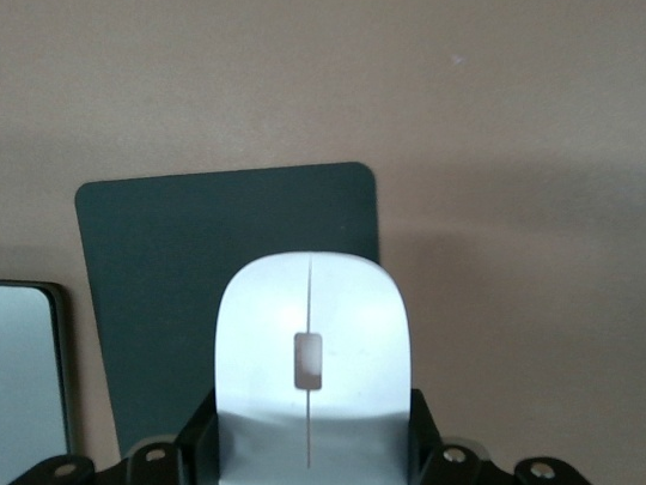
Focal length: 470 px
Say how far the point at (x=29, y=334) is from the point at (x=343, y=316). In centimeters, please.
21.5 cm
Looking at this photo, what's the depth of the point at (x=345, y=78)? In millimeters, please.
227 mm
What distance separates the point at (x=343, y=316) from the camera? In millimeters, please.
131 mm
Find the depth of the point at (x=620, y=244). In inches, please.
8.7 in
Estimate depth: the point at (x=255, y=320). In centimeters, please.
13.3 cm
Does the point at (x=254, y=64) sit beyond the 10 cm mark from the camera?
Yes
